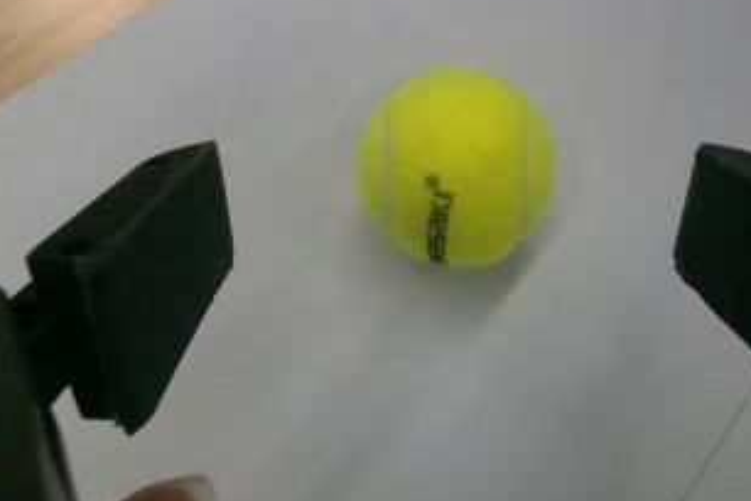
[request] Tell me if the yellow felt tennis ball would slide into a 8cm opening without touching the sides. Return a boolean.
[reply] true
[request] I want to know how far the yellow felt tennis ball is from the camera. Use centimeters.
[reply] 15.2
